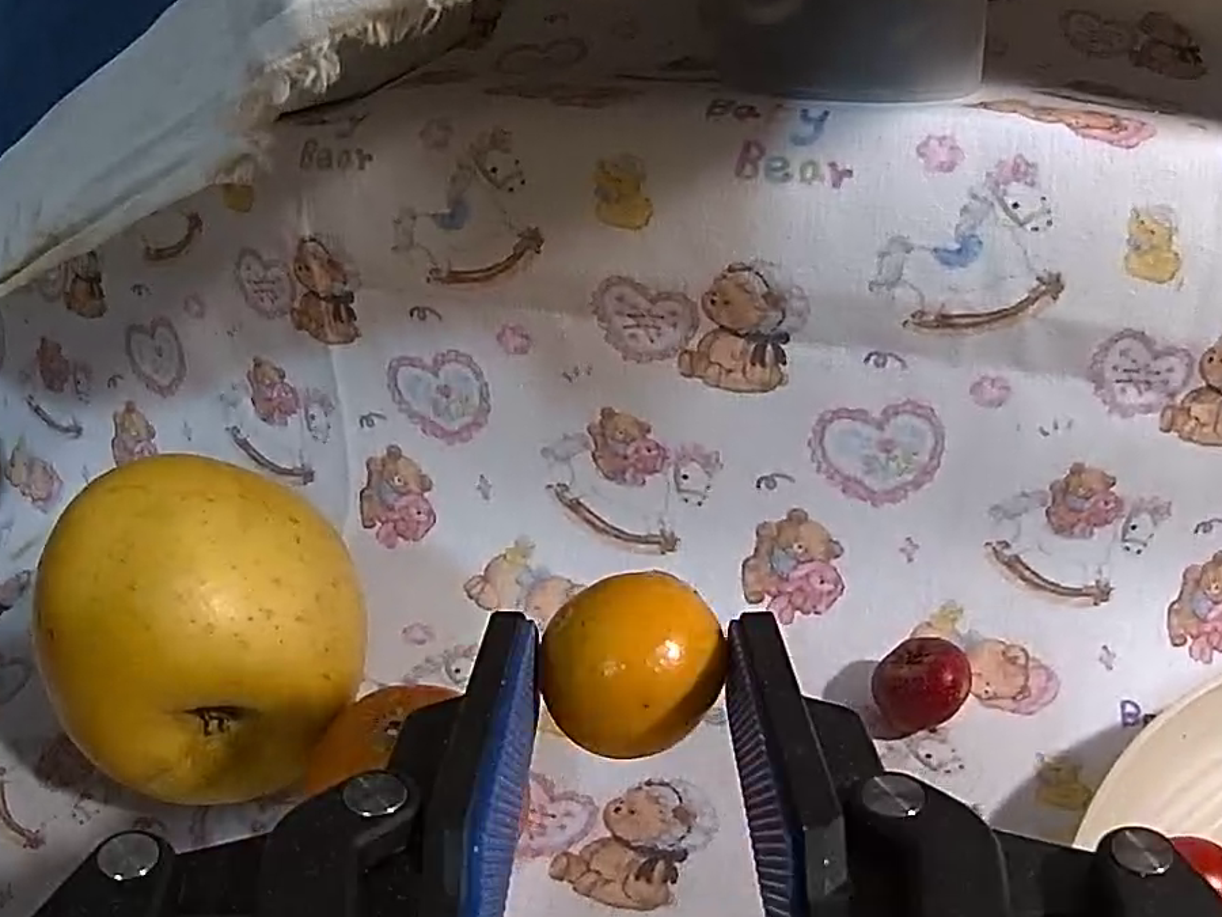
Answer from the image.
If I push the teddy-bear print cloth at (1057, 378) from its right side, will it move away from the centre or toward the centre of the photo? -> Toward the centre.
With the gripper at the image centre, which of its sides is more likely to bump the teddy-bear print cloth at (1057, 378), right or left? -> Right.
